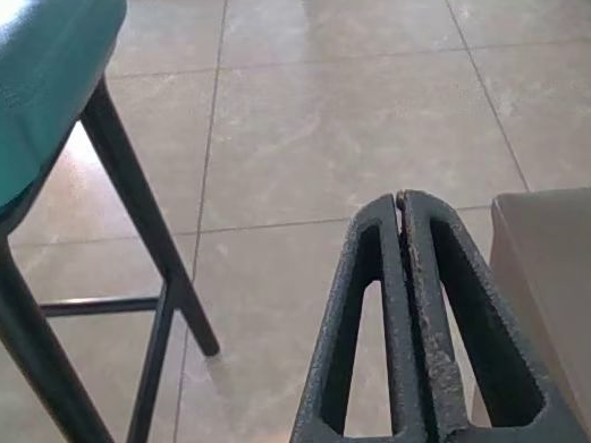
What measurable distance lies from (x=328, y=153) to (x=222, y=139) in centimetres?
23.4

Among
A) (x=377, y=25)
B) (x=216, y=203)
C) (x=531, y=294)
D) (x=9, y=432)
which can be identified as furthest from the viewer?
(x=377, y=25)

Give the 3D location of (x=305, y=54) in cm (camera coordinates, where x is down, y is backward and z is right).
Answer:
(-41.0, -181.3, 2.8)

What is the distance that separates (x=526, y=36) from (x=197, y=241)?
101.8cm

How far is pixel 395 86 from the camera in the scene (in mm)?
1665

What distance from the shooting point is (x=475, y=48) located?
5.810 feet

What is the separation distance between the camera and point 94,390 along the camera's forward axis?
108.8 centimetres

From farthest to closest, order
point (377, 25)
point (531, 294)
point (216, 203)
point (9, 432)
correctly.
1. point (377, 25)
2. point (216, 203)
3. point (9, 432)
4. point (531, 294)

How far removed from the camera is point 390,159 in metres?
1.46

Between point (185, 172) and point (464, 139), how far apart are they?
57.0 cm

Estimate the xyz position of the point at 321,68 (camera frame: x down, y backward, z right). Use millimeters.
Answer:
(-366, -1759, 65)

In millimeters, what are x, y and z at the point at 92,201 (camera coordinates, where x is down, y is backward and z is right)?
(-39, -1445, -391)

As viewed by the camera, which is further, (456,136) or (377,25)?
(377,25)

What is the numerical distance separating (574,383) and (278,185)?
3.644 feet

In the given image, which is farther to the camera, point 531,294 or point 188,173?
point 188,173

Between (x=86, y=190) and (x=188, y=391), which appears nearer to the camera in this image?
(x=188, y=391)

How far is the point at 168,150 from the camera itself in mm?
1550

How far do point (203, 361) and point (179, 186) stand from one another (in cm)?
45.6

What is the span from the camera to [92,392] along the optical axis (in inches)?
42.73

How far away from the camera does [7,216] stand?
52.0cm

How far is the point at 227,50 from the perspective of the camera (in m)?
1.86

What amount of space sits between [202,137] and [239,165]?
0.14 metres

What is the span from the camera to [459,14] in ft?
6.28
